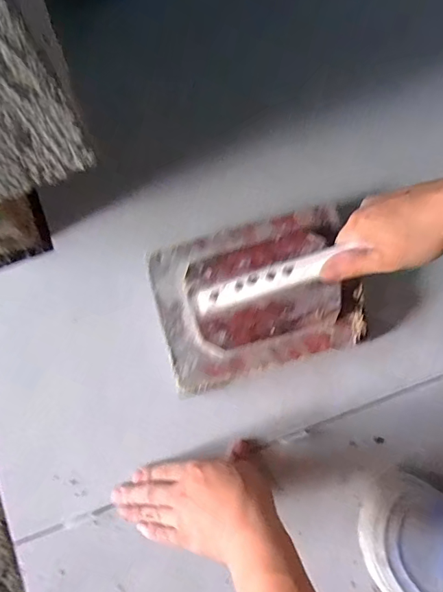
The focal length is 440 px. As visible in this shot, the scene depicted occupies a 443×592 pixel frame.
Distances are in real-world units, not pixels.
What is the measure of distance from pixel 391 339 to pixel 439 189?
0.629 feet

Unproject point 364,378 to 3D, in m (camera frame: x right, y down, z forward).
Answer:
(0.162, 0.094, 0.496)

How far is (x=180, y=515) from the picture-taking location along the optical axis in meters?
0.408

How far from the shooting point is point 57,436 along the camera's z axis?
47.7 cm

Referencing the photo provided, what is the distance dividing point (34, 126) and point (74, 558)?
0.420 metres

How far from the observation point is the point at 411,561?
0.419m

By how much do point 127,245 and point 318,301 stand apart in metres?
0.225

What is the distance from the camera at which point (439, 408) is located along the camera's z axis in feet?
1.623

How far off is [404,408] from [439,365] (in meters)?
0.063

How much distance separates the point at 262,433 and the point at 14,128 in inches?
14.56

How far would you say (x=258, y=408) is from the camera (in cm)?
48.5

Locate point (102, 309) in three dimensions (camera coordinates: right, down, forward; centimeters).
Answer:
(-13.6, 1.5, 50.1)

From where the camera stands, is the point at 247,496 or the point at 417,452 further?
the point at 417,452

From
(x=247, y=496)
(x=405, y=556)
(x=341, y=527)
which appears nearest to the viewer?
(x=247, y=496)

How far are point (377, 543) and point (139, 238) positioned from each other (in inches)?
15.86

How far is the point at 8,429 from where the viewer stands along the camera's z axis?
1.572ft

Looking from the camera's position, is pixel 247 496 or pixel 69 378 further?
pixel 69 378

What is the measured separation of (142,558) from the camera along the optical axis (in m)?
0.457

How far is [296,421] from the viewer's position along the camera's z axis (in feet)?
1.584

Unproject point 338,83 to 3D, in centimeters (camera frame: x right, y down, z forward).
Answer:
(24.1, -43.8, 90.4)

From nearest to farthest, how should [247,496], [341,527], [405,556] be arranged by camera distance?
[247,496] < [405,556] < [341,527]

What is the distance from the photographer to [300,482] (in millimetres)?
469

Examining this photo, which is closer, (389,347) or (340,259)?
(340,259)
